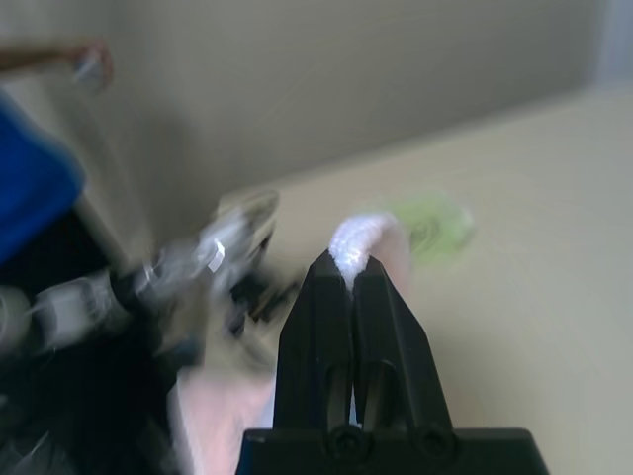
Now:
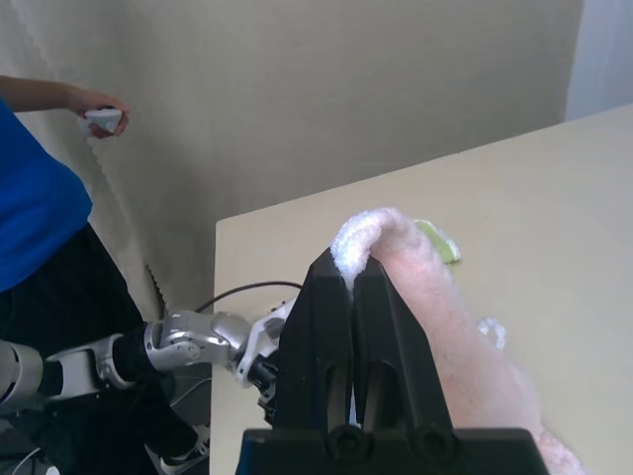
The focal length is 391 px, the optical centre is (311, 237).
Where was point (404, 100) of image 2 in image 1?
[414, 66]
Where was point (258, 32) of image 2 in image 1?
out of view
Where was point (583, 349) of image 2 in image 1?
[606, 316]
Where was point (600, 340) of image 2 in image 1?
[626, 306]
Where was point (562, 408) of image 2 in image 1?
[580, 379]
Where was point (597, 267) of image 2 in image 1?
[624, 228]
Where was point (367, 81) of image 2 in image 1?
[375, 46]
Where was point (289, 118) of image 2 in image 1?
[293, 87]
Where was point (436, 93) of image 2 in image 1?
[449, 58]
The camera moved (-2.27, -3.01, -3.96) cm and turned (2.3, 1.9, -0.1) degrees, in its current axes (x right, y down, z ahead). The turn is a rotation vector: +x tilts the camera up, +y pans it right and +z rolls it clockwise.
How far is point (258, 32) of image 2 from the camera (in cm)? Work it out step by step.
Match in image 1: out of view, so can't triangulate
Depth ≈ 107.6 cm
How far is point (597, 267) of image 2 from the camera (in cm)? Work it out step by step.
Match in image 1: (624, 228)
Lens distortion: small
Corrected for the turn = (624, 228) rotated by (-2.3, -1.9, 0.1) degrees = (603, 244)
Shift in y = 244 - 267 = -23 px
Pixels from centre = 244 - 237 = 7 px
Depth = (focal length · move down - pixels from centre · move ahead) / shift = (391 · (-3.01) - 7 · (-3.96)) / (-23) = (-1176.91 - (-27.72)) / (-23) = -1149.19 / (-23) = 50.0 cm
